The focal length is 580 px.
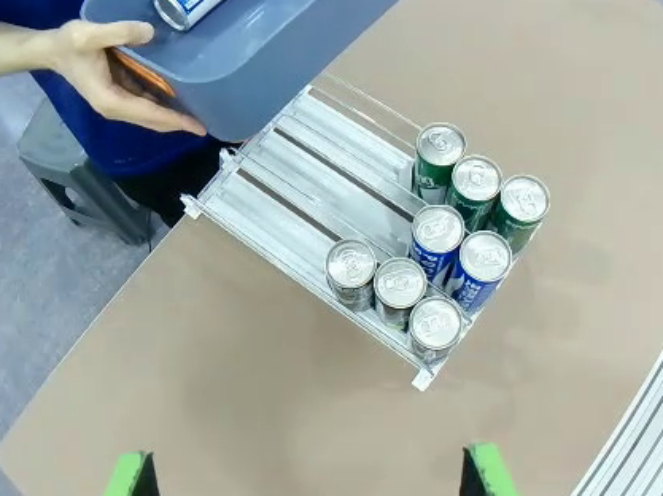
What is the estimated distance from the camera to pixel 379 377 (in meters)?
0.65

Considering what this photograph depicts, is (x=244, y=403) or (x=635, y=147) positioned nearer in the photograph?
(x=244, y=403)

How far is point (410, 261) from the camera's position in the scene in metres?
0.56

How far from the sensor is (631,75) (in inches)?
29.66

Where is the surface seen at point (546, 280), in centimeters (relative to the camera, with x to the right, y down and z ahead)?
(26.3, 3.8, 66.8)

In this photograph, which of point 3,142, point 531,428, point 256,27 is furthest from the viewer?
point 3,142

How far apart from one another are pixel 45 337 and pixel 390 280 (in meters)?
1.45

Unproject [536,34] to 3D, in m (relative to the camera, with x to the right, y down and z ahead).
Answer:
(0.309, -0.324, 0.786)

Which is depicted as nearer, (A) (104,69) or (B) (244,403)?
(A) (104,69)

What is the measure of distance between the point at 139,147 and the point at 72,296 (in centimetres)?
104.9

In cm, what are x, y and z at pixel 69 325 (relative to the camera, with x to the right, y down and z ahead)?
(-81.1, 23.2, 163.2)

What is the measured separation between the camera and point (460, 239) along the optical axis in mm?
546

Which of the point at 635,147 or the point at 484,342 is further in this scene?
the point at 635,147

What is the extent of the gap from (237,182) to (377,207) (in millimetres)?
185

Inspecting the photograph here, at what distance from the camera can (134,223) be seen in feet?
5.24

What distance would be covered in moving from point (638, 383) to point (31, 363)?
1.65 metres

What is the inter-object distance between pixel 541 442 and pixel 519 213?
10.67 inches

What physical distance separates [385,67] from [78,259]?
1303 millimetres

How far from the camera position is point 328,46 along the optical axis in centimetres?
48.6

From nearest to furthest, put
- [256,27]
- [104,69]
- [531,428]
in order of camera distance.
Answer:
[104,69] → [256,27] → [531,428]

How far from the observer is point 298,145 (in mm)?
752

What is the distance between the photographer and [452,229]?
550mm

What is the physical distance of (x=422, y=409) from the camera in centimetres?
63.3
